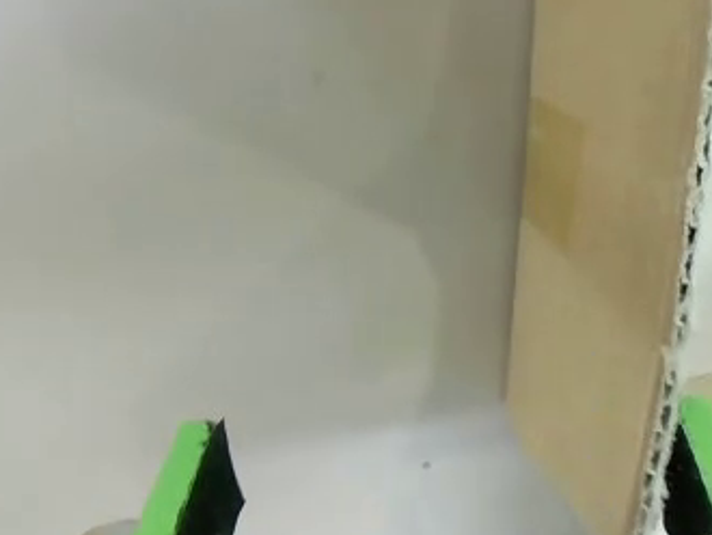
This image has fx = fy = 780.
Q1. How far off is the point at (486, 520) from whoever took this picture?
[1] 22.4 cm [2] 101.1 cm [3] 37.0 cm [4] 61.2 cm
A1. 3

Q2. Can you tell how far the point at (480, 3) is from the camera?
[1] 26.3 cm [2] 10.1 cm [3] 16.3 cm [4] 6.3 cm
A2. 1

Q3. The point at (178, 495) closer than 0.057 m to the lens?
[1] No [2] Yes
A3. 1

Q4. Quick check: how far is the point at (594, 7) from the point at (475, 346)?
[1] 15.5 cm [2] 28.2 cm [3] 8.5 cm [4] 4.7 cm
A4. 1

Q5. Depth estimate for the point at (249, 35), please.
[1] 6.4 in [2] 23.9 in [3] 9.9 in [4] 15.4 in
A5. 3

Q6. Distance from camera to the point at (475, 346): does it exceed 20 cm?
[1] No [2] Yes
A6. 2

